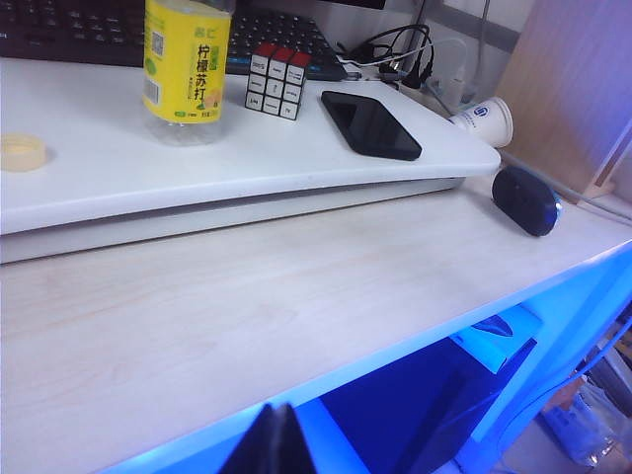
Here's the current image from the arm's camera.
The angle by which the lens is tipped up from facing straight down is 56 deg.
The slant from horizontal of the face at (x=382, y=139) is 1 deg.
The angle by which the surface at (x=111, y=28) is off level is 17 deg.
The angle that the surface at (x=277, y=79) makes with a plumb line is 2 deg.
